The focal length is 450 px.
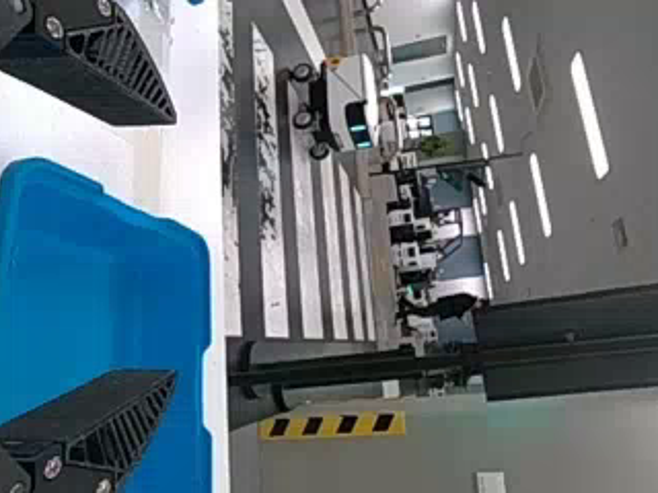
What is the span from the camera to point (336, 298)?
4515 millimetres

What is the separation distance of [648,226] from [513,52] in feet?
12.768

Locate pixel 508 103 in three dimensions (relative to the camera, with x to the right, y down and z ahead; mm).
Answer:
(2671, -2125, 6540)

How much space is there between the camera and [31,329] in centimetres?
36.9

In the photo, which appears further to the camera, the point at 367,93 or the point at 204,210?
the point at 367,93

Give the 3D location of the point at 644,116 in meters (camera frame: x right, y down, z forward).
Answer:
(2.458, -1.019, 3.393)

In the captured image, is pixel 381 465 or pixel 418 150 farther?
pixel 418 150

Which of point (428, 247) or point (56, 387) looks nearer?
point (56, 387)

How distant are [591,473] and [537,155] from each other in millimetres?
5254

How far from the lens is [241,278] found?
2504mm

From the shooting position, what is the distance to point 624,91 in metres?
3.676

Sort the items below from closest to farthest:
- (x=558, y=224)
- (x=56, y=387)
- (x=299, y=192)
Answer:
(x=56, y=387) → (x=299, y=192) → (x=558, y=224)

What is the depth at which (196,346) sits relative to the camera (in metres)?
0.465

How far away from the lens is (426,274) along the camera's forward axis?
7.785 m

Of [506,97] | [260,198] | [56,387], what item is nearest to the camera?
[56,387]

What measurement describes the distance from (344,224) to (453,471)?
11.570 feet

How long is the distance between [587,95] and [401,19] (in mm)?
3247

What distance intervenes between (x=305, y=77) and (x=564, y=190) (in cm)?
349.8

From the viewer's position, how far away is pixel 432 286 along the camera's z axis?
7807mm

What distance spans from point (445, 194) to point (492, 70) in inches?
81.64

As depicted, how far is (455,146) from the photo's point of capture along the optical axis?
271.83 inches

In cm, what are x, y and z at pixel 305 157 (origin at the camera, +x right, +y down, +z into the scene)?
(-21.7, -83.0, 414.4)

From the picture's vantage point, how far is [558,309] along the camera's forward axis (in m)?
1.580
